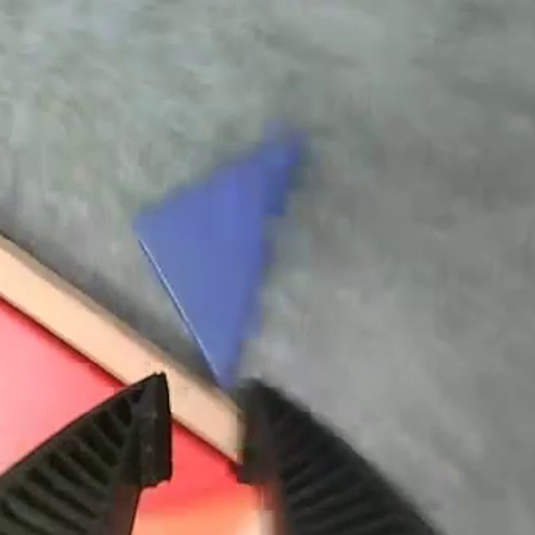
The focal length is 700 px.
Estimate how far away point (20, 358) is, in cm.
17.8
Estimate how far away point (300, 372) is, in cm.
18.5
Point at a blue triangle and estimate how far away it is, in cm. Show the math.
Location: (220, 235)
Edges: (135, 226), (267, 261)
Size in the image = √((267 − 135)² + (261 − 226)²) = 137 px
Physical size ≈ 3.4 cm
Depth = focal length × physical size / size in the image = 700 × 3.4 / 137 = 17.4 cm
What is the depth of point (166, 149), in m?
0.17
